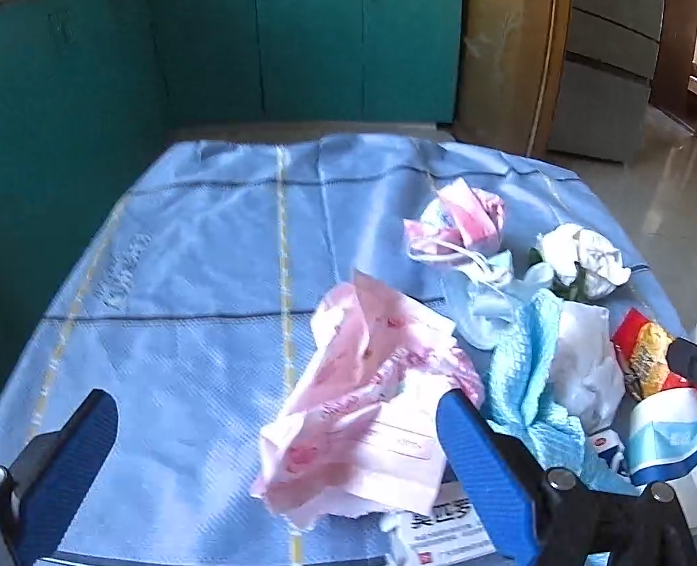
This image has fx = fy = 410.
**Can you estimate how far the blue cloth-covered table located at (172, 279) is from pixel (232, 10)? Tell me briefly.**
As the crow flies, pixel (232, 10) to the blue cloth-covered table located at (172, 279) is 147.3 centimeters.

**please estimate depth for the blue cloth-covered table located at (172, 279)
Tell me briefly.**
In camera coordinates, the blue cloth-covered table located at (172, 279) has a depth of 28.3 centimeters.

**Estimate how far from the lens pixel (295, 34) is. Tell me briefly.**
The depth of pixel (295, 34) is 138.9 centimeters.

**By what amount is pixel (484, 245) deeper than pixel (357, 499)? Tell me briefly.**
Behind pixel (357, 499), at a greater camera distance, sits pixel (484, 245), by 10.8 centimeters.

